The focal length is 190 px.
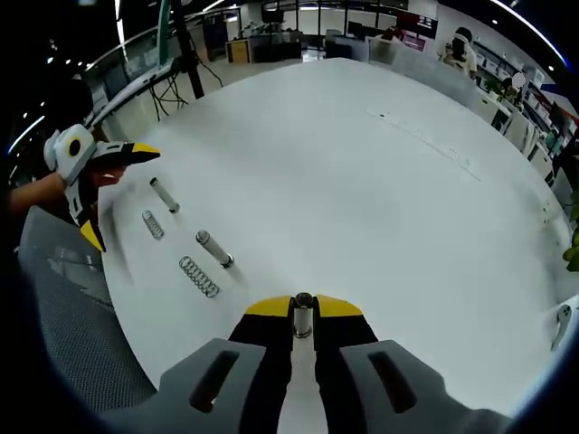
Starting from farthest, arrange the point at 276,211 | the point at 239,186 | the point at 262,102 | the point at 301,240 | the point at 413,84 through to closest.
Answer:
1. the point at 413,84
2. the point at 262,102
3. the point at 239,186
4. the point at 276,211
5. the point at 301,240

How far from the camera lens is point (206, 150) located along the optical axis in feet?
0.976

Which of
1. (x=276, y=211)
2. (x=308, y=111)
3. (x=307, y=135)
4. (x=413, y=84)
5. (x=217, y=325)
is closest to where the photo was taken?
(x=217, y=325)

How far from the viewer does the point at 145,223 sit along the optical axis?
0.707 ft

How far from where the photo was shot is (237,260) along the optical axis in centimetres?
18.5

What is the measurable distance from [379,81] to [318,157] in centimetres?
56.8

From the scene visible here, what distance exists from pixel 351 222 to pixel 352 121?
0.240 meters

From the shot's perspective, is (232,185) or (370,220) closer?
(370,220)

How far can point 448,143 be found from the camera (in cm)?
31.5

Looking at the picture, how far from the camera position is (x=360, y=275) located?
0.172 metres

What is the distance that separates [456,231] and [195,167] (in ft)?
1.309

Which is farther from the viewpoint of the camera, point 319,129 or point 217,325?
point 319,129

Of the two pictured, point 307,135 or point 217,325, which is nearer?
point 217,325

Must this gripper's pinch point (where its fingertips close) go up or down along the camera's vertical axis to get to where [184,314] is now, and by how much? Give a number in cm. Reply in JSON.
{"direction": "down", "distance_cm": 3.8}

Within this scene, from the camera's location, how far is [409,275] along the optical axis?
0.167 meters

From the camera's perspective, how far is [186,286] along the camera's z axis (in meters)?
0.168

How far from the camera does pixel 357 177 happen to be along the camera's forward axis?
246 millimetres

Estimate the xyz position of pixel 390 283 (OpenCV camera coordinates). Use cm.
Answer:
(9.2, 6.7, 16.4)

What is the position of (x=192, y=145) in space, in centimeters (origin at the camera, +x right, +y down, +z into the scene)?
(-20.1, -13.6, 31.4)

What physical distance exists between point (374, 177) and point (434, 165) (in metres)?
0.141

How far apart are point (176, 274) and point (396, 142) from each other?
0.393 m

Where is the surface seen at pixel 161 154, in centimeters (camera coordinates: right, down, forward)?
(-27.9, -12.7, 31.1)

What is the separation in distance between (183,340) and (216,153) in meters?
0.277

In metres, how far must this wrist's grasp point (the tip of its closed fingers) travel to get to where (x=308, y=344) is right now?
0.052

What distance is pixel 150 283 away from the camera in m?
0.167

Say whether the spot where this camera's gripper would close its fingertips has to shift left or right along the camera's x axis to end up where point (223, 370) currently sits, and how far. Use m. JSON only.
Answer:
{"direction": "left", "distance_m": 0.027}

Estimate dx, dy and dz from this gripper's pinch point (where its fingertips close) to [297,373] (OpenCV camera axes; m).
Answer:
(-0.003, 0.073, -0.004)
